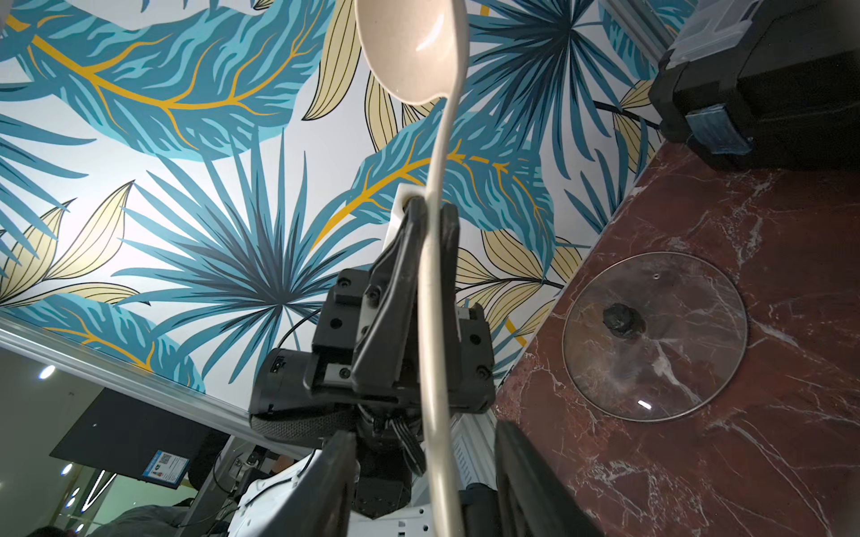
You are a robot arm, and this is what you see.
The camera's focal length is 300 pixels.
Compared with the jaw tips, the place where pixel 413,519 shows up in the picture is lower.
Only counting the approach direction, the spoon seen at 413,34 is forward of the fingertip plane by 6.1 in.
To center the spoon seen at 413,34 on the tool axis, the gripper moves 0.3 in left and 4.8 in up.
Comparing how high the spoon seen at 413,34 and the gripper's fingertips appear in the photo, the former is higher.
